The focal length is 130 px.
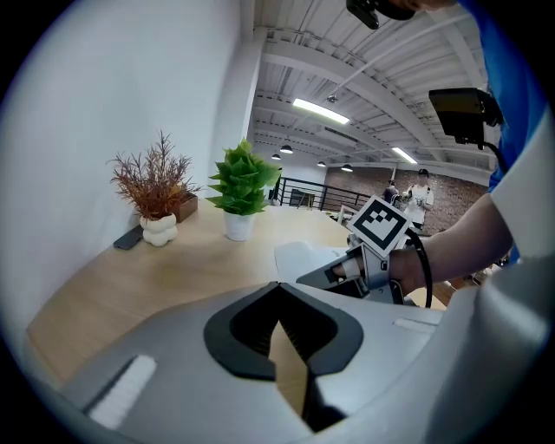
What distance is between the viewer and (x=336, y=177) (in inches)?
220.02

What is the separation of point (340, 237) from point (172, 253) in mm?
661

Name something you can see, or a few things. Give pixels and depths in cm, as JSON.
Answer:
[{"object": "book", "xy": [298, 258], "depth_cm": 37.5}]

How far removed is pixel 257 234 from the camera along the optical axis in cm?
48.6

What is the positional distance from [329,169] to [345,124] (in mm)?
2863

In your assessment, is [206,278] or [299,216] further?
[299,216]

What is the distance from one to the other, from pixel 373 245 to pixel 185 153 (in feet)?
3.103

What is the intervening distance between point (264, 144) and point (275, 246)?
19.311 ft

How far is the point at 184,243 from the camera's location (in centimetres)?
34.0

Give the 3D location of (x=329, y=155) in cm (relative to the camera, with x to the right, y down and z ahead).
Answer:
(230.3, -268.4, 510.7)

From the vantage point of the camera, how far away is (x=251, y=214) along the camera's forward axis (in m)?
0.393

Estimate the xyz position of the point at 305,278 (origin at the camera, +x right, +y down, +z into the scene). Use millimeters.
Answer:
(47, 97, 192)

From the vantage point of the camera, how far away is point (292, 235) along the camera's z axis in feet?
1.727

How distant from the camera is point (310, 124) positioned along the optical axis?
3752 millimetres

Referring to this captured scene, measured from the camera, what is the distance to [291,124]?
13.668 ft

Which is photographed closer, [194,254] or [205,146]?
[194,254]

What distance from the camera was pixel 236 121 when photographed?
1120mm

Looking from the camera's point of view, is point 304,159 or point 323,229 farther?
point 304,159
